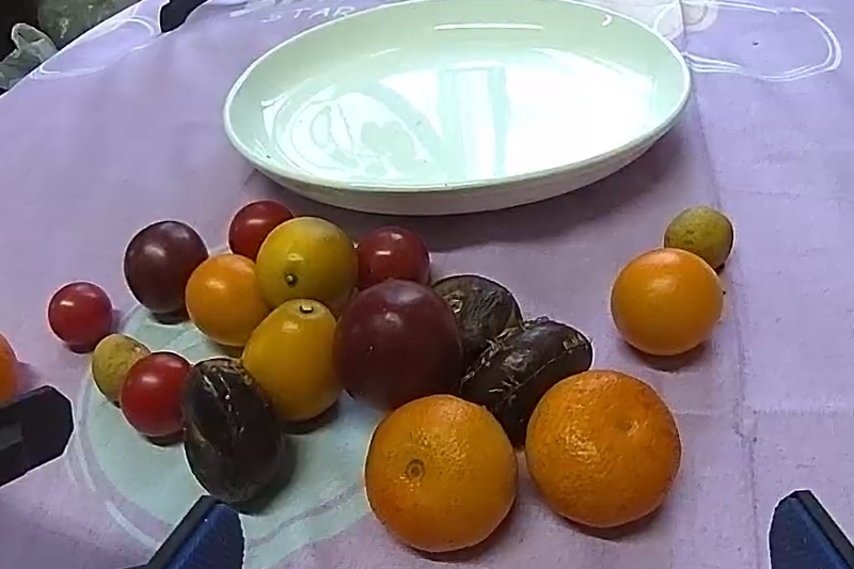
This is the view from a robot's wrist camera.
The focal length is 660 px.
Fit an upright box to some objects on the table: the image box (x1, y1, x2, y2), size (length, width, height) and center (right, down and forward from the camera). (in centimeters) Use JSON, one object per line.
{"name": "dark purple round fruit", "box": [334, 280, 462, 410], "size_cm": [3.7, 2.9, 4.4], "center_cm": [-0.8, 2.6, 20.1]}

